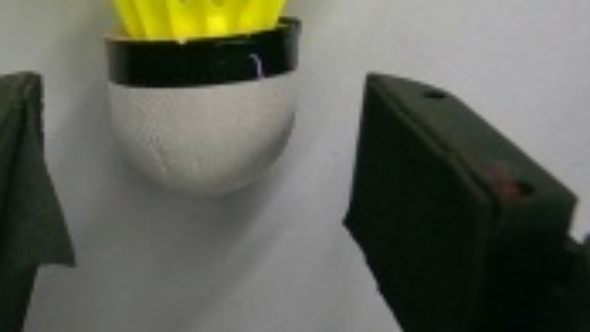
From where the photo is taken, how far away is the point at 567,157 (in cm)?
14.6

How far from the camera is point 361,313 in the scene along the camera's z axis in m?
0.131

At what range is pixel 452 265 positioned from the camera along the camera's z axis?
82 mm

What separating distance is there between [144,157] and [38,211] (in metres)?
0.016

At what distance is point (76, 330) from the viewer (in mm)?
114

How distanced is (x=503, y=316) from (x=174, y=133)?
4.5cm

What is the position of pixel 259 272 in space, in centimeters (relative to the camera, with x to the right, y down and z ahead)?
(-0.6, 1.8, 12.5)

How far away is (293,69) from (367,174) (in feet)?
0.059

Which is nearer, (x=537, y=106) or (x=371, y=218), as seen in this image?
(x=371, y=218)

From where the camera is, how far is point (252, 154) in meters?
0.098

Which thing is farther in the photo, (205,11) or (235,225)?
(235,225)

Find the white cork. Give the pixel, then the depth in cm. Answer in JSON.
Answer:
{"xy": [201, 127], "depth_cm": 9.6}

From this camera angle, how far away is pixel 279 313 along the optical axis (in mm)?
126

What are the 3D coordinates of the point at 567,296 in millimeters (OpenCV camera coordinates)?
(26, 13, 77)

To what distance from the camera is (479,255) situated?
0.252ft

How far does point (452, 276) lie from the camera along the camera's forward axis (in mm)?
82

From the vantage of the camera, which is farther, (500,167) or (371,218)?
(371,218)
